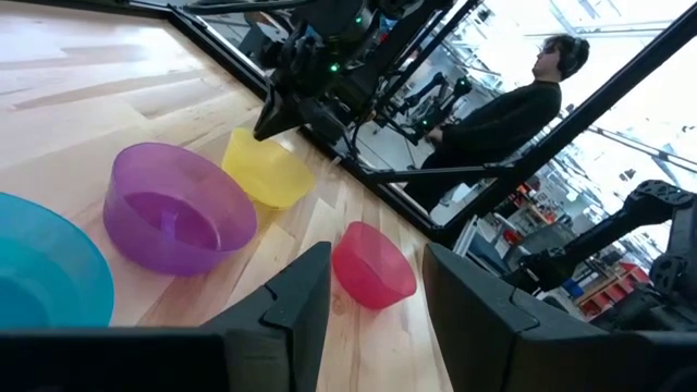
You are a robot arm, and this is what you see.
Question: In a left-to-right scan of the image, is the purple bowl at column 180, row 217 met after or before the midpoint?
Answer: Before

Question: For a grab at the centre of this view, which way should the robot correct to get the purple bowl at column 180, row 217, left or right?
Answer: Left

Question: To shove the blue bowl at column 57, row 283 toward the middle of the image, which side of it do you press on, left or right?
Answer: Left

